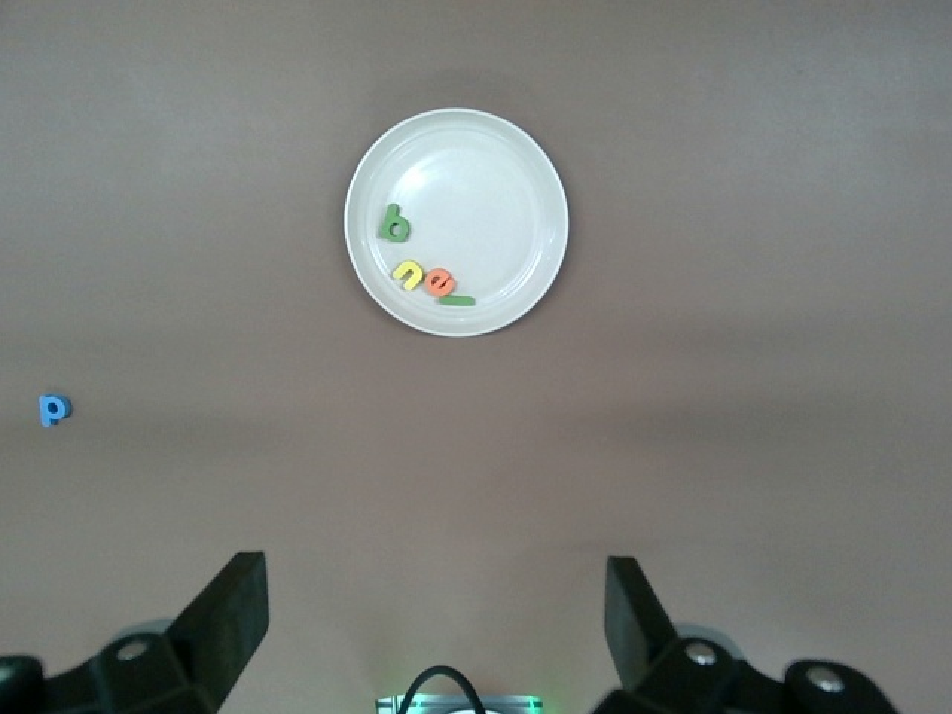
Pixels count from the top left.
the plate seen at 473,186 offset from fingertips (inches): right 0.4, up 6.8, forward 14.9
